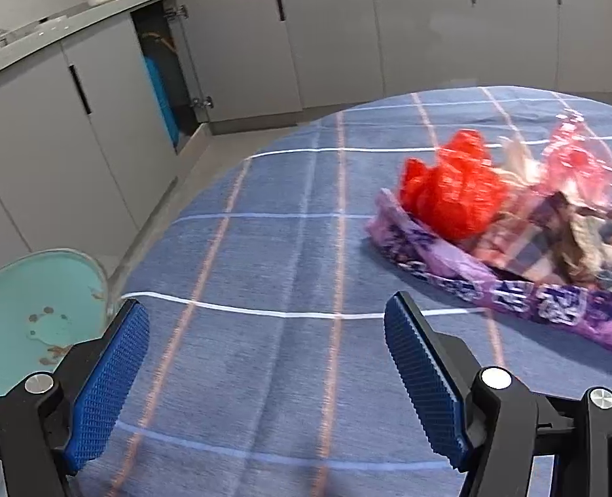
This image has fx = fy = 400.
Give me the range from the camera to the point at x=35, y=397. 6.4 cm
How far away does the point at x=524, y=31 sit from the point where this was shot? 137.1 cm
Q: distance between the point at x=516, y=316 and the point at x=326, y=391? 11.5 cm
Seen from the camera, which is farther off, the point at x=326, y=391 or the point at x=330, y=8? the point at x=330, y=8
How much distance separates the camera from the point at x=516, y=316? 20.9 cm
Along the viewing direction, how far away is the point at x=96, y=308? 37.4 cm
